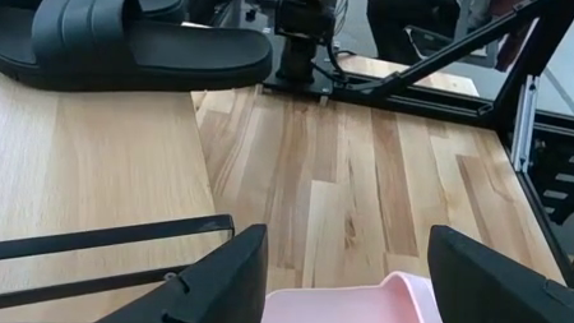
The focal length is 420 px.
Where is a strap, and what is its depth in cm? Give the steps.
Pixel: (82, 17)
Opposite edges: (32, 27), (124, 27)
Span in the image = 124 - 32 = 92 px
Physical span ~ 6.8 cm
Depth = focal length * physical span / span in the image = 420 * 6.8 / 92 = 31.0 cm
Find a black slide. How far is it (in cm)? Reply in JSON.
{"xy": [82, 45], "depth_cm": 31.7}
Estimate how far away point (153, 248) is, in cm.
25.6
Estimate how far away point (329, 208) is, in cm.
51.5
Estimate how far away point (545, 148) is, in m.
0.74
